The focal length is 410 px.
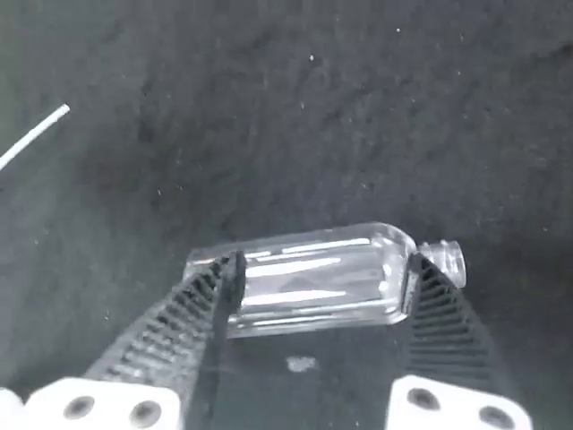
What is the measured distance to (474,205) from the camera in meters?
0.18

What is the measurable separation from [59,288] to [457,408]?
0.23m

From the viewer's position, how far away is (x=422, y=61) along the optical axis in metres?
0.19

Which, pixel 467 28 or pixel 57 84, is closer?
pixel 467 28

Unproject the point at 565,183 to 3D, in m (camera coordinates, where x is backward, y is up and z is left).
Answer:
(-0.168, 0.012, -0.118)

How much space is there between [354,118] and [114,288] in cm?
16.0

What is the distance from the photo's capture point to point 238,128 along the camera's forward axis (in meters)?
0.22

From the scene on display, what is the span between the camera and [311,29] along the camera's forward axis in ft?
0.69

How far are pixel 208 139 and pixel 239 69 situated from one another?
4.1 centimetres

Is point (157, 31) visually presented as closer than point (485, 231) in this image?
No

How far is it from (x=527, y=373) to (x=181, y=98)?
213 mm

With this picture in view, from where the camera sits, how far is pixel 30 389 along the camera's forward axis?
237 mm

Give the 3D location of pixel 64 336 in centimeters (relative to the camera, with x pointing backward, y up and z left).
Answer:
(-23.4, -7.2, 12.5)

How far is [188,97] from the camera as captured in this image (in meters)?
0.23

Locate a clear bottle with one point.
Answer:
(313, 279)

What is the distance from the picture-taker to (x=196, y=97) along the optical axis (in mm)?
226

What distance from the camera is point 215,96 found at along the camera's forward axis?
22.3 cm
